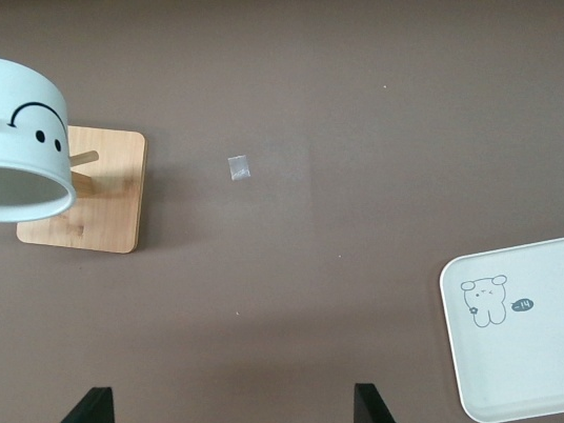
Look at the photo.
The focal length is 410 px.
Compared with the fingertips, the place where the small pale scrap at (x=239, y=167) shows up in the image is higher.
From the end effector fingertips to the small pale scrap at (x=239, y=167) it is 41 centimetres.
